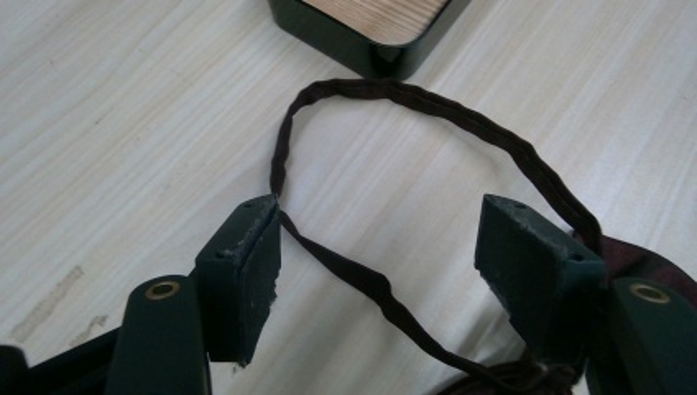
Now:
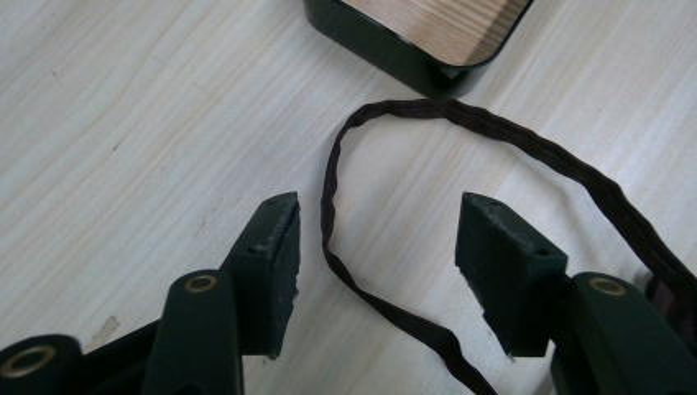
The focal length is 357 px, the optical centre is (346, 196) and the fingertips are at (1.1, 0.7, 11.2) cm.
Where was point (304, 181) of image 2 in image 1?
[261, 150]
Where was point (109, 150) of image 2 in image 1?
[92, 124]
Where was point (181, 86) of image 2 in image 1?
[160, 72]
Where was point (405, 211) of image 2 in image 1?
[349, 175]
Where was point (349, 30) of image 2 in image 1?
[309, 27]
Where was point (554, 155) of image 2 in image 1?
[481, 125]
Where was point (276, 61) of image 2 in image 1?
[244, 53]
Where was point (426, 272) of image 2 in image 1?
[367, 229]
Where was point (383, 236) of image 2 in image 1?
[330, 197]
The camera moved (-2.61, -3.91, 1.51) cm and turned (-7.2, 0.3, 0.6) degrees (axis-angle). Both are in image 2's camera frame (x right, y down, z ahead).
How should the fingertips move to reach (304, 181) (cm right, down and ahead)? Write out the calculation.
Same point in image 1: (261, 150)
Lens distortion: small
With the camera's turn undone = (261, 150) rotated by (7.2, -0.3, -0.6) degrees = (256, 104)
Disparity in y = 104 - 181 = -77 px
Pixels from centre = 104 - 196 = -92 px
Depth = (focal length * move down - pixels from centre * move ahead) / disparity = (357 * (-3.91) - (-92) * 1.51) / (-77) = (-1395.87 - (-138.92)) / (-77) = -1256.95 / (-77) = 16.3 cm
Right of the camera = (x - centre x) * depth / focal length = (304 - 346) * 16.3 / 357 = -1.9 cm
Down from the camera = (y - centre y) * depth / focal length = (181 - 196) * 16.3 / 357 = -0.7 cm
Offset = (right, down, depth) - fingertips = (-1.9, -0.7, 16.3) - (1.1, 0.7, 11.2) = (-3.0, -1.4, 5.1) cm
If I closed now, would that point be between the fingertips? no
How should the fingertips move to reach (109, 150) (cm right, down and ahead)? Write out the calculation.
Same point in image 1: (92, 124)
Lens distortion: small
With the camera's turn undone = (92, 124) rotated by (7.2, -0.3, -0.6) degrees = (79, 78)
Disparity in y = 78 - 150 = -72 px
Pixels from centre = 78 - 196 = -118 px
Depth = (focal length * move down - pixels from centre * move ahead) / disparity = (357 * (-3.91) - (-118) * 1.51) / (-72) = (-1395.87 - (-178.18)) / (-72) = -1217.69 / (-72) = 16.9 cm
Right of the camera: about -11.4 cm
Down from the camera: about -2.2 cm
Offset = (right, down, depth) - fingertips = (-11.4, -2.2, 16.9) - (1.1, 0.7, 11.2) = (-12.5, -2.9, 5.7) cm
If I closed now, would that point be between the fingertips? no
